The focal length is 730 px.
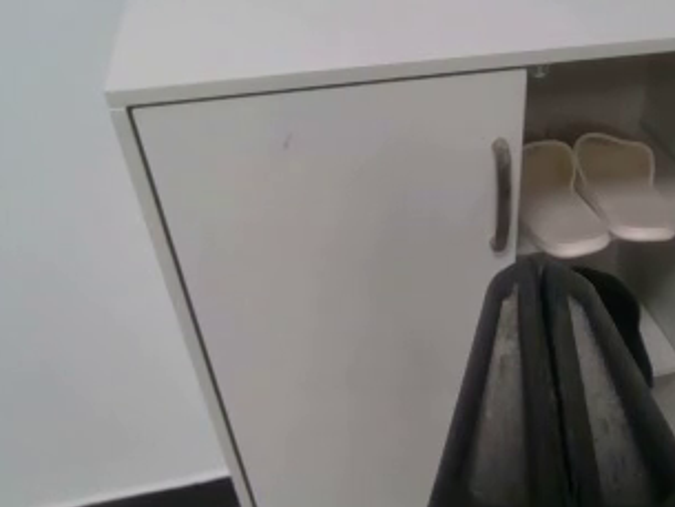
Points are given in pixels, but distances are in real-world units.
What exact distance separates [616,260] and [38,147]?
635 mm

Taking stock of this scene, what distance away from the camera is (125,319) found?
0.854 metres

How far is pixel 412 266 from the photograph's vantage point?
0.519 metres

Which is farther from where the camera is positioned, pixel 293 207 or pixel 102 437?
pixel 102 437

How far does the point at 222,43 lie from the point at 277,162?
0.076m

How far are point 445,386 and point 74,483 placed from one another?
0.609 metres

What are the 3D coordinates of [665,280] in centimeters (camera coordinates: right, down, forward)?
(36.2, 2.7, 76.0)

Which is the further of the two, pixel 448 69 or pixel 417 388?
pixel 417 388

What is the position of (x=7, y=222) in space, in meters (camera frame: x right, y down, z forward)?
(-0.308, -0.027, 0.772)

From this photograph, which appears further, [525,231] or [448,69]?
[525,231]

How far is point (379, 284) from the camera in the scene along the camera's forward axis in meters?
0.524

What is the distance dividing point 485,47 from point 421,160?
79mm

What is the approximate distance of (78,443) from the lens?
955 mm

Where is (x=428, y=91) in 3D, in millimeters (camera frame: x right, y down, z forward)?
(56, -97, 444)

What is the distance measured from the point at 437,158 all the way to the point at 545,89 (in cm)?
33.4

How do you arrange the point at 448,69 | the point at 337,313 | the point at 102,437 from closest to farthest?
the point at 448,69 → the point at 337,313 → the point at 102,437

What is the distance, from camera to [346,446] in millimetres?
620

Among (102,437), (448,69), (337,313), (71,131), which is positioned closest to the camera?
(448,69)

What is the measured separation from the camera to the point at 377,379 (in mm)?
579

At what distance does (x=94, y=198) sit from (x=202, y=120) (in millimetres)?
367

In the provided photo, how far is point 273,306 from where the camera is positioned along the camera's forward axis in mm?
519

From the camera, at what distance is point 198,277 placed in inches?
19.48

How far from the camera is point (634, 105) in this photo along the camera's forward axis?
0.771 m
